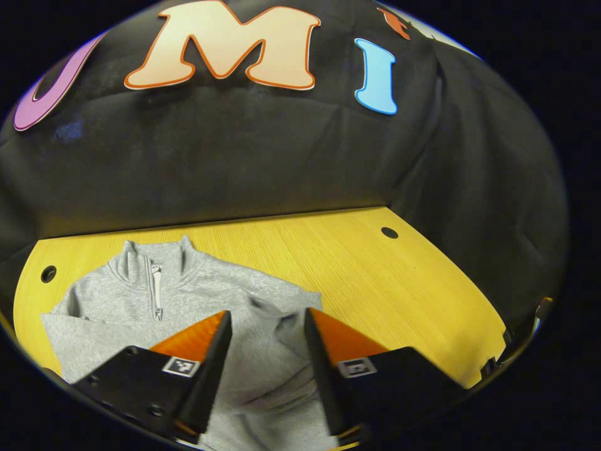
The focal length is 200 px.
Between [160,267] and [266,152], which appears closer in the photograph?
[160,267]

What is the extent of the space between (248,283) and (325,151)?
37.3cm

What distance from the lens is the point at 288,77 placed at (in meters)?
0.30

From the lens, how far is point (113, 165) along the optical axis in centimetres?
23.4

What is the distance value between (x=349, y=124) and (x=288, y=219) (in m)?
0.33

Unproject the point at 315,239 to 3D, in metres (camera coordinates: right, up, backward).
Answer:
(0.038, -0.039, -0.487)

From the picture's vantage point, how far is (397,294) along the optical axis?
0.38 metres

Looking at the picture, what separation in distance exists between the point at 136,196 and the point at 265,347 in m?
0.39

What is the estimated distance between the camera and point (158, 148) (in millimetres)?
272

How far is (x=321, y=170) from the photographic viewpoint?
0.48 metres

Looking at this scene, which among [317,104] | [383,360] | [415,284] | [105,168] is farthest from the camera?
[415,284]

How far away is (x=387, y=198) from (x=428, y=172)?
319 millimetres

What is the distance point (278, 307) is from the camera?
264 millimetres

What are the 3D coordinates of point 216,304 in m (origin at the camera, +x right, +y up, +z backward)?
(-0.112, -0.126, -0.240)

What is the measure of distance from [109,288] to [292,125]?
0.49 m

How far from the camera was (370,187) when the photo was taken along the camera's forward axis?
604 mm

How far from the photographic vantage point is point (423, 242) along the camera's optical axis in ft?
2.01

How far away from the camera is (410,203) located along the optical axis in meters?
0.82

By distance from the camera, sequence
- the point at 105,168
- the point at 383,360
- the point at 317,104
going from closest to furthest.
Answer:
the point at 383,360, the point at 105,168, the point at 317,104

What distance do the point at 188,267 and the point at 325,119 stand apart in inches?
17.56

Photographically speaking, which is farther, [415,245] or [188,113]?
[415,245]

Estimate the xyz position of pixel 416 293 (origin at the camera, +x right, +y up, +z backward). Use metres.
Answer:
(0.281, -0.177, -0.395)
